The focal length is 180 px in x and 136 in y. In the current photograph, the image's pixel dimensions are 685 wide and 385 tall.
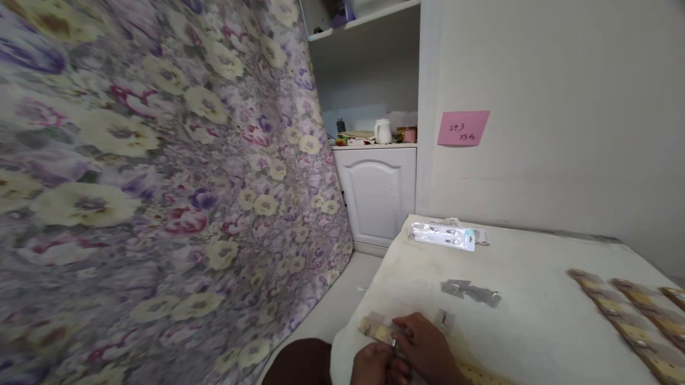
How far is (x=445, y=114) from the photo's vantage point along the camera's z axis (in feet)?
1.859

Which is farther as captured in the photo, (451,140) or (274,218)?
(274,218)

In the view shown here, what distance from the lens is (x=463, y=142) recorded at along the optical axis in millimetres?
578

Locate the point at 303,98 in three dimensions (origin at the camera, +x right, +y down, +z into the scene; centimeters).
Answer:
(-14.1, -46.6, 71.4)

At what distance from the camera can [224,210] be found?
1.819ft

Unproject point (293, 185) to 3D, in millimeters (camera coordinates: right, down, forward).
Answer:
(-198, -38, 800)

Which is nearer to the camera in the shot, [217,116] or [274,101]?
[217,116]

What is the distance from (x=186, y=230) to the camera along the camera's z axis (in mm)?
487

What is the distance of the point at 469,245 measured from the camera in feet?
1.823

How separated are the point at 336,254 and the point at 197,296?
651mm

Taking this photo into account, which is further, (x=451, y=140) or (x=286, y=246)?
(x=286, y=246)

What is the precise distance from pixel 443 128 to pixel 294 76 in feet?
1.935

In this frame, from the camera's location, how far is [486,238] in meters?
0.588

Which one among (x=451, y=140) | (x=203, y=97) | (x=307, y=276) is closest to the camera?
(x=203, y=97)

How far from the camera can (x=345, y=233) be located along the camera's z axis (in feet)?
3.539

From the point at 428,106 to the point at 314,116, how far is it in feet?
1.415

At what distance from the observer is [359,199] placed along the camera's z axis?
3.218 ft

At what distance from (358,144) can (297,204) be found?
45.6 centimetres

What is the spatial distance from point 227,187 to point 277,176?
18.0cm

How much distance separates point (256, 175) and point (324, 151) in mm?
307

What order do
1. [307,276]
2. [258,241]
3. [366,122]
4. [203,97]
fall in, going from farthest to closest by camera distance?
[366,122], [307,276], [258,241], [203,97]

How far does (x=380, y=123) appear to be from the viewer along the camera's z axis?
2.522 ft

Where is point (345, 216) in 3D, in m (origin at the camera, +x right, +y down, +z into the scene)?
(0.022, 0.179, 1.026)
